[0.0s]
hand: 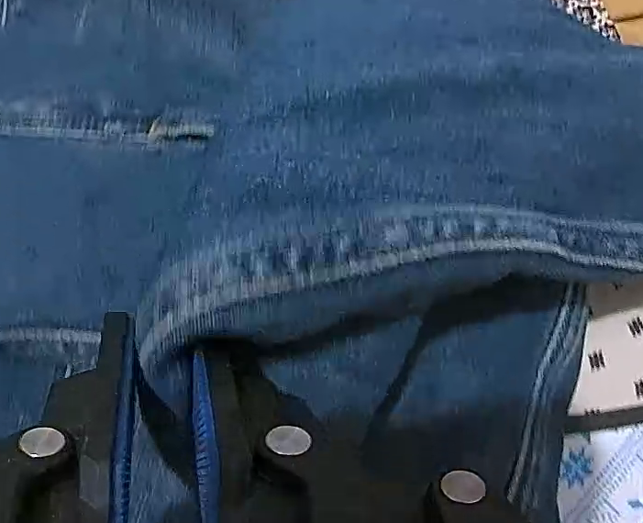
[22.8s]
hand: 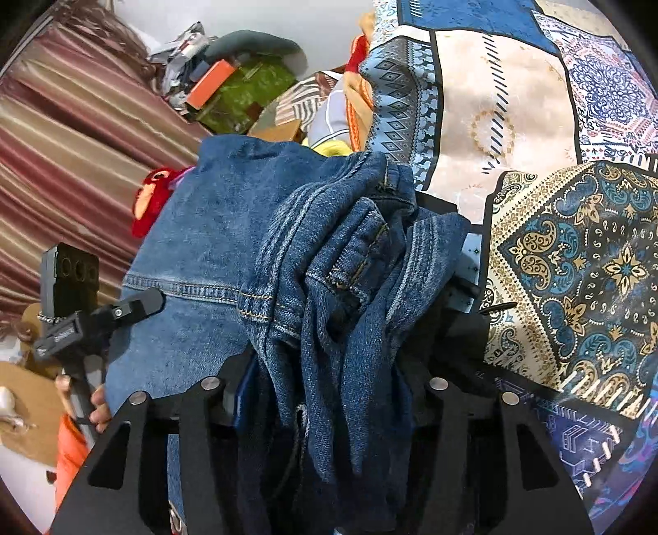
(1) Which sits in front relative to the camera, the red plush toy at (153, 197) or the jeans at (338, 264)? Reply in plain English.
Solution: Should be the jeans.
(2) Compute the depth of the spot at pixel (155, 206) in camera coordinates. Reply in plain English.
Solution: It's about 29.7 inches away.
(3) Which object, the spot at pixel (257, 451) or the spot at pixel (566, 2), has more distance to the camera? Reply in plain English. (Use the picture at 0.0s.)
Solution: The spot at pixel (566, 2) lies farther out.
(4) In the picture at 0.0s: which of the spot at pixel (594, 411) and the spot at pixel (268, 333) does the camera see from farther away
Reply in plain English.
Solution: The spot at pixel (594, 411) is deeper.
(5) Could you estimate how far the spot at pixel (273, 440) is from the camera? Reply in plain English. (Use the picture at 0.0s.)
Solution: 3.1 inches from the camera.
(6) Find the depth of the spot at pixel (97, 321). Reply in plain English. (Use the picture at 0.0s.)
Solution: 6.4 inches.
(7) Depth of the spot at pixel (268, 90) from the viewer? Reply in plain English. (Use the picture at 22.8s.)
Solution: Depth: 40.6 inches.
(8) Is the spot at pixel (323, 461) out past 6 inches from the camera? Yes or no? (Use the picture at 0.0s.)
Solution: No
